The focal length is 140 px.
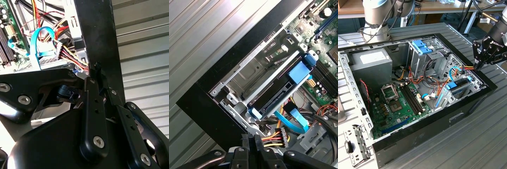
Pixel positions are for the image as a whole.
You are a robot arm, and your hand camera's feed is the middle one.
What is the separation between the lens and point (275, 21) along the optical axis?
0.571 feet

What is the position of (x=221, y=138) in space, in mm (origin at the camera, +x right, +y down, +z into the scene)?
(-39, 66, 167)

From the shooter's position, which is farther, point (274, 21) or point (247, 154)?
point (274, 21)

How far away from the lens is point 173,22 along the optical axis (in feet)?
1.03

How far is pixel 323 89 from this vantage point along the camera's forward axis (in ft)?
1.14

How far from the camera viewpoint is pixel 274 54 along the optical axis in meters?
0.28

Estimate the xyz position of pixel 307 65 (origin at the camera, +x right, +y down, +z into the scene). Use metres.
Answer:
(0.075, -0.027, 0.199)

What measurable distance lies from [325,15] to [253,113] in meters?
0.31

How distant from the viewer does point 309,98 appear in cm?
36.1

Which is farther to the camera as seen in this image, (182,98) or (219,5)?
(219,5)

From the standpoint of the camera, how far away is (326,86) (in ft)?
1.15

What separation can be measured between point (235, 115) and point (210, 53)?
21.0cm

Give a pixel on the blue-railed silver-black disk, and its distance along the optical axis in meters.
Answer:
(277,90), 0.197 meters

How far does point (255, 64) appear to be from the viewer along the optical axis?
0.34m

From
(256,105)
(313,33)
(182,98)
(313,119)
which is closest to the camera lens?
(182,98)

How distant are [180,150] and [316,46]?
1.374ft

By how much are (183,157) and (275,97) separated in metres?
0.29

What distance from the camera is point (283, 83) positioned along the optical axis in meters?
0.20
